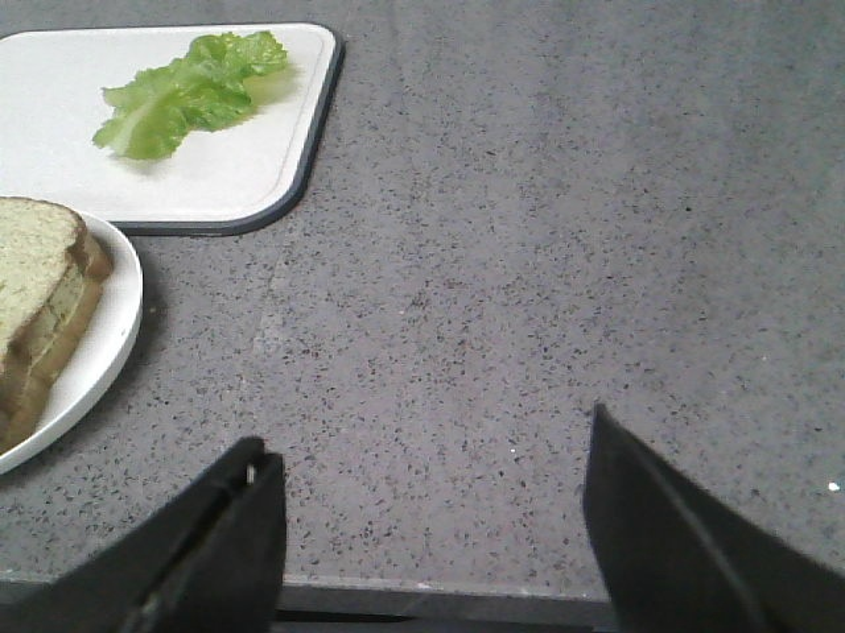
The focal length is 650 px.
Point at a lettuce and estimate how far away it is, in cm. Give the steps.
Position in the image: (194, 92)
Opposite edges: (98, 146), (282, 45)
Span in the image = √((282 − 98)² + (146 − 45)²) = 210 px
True span ≈ 14.8 cm
Depth = focal length × true span ÷ span in the image = 650 × 14.8 ÷ 210 = 45.8 cm
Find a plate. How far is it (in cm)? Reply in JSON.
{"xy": [101, 355], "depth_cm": 33.2}
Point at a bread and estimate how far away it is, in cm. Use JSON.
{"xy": [54, 264], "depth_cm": 32.8}
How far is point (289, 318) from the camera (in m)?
0.346
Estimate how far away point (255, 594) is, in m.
0.099
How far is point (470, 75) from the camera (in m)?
0.485
